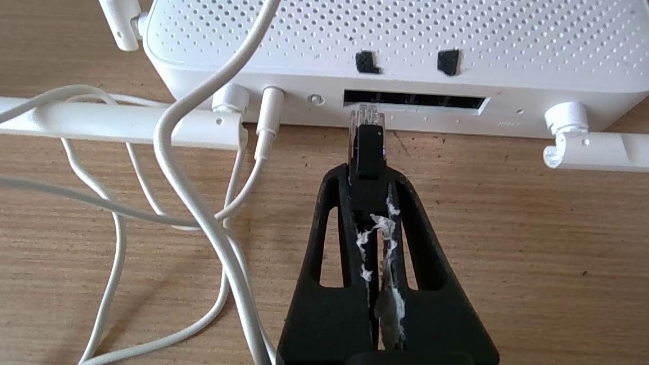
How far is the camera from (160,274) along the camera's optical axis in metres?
0.14

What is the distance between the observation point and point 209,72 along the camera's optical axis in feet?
0.45

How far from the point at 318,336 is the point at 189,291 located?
0.269ft

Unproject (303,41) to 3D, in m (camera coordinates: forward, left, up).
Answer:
(0.138, 0.008, 0.052)

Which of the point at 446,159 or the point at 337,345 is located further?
the point at 446,159

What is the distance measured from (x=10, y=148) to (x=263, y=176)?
0.11 meters

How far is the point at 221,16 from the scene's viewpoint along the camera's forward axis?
143 millimetres

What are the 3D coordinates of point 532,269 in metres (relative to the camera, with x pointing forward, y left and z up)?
(0.135, -0.078, -0.033)

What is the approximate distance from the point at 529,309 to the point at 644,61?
99 mm

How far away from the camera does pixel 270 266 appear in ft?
0.45

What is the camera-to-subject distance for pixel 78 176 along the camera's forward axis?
0.16 meters

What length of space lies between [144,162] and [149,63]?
53 millimetres

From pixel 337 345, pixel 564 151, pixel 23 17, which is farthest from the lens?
pixel 23 17

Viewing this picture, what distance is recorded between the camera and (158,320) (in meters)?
0.13

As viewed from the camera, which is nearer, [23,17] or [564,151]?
[564,151]

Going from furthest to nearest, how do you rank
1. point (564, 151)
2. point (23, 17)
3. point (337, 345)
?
point (23, 17)
point (564, 151)
point (337, 345)

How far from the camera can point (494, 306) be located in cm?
13.0

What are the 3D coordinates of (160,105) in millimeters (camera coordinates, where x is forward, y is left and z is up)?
(164, 72, 34)

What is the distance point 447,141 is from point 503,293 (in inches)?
2.57

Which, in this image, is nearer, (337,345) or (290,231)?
(337,345)

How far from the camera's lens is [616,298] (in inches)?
5.08

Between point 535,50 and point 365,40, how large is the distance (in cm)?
6.2

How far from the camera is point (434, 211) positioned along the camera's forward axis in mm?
145
